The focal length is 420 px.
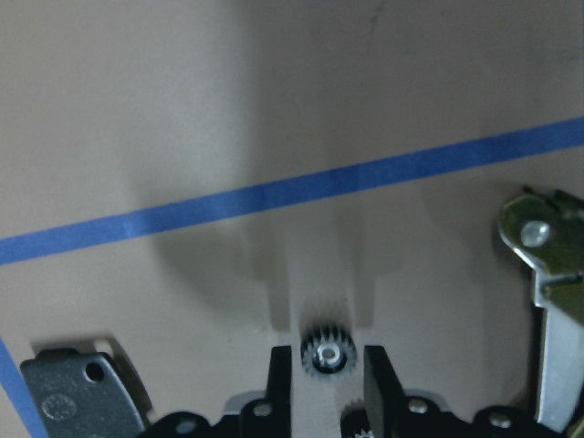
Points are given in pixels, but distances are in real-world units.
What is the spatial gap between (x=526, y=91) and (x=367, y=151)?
0.182 ft

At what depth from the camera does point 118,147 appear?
0.472 ft

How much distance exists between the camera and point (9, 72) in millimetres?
135

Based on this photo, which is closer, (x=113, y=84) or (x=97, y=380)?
(x=113, y=84)

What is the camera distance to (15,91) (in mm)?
137

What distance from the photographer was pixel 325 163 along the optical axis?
5.79 inches

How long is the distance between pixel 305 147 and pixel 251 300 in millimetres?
63

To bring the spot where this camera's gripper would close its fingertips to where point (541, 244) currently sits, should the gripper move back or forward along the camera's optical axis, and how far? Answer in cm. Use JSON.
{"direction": "back", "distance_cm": 2.2}

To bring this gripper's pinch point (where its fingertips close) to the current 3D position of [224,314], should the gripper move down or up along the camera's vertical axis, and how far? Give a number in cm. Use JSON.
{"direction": "up", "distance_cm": 2.1}

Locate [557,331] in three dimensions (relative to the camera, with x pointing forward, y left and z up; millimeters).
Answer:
(157, -98, -41)

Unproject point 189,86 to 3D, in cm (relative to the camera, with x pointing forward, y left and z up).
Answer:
(13.8, 3.4, 4.4)

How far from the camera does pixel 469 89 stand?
0.458ft

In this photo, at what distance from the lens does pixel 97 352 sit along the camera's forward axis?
0.165m

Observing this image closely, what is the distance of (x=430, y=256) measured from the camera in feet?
0.524

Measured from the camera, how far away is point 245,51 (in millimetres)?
134

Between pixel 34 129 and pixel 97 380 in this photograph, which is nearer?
pixel 34 129

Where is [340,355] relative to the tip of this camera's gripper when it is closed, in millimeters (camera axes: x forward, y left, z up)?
(10, -6, 3)

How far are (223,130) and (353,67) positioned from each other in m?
0.048

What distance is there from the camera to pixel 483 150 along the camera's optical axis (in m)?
0.146

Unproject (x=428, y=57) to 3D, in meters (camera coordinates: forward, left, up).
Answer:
(0.136, -0.043, 0.052)

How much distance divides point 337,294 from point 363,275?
0.042ft

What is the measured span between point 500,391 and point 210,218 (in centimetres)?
14.4

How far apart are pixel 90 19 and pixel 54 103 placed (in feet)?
0.097

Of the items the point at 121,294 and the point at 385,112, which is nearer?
the point at 385,112

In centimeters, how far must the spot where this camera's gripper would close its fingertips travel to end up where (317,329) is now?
1.7
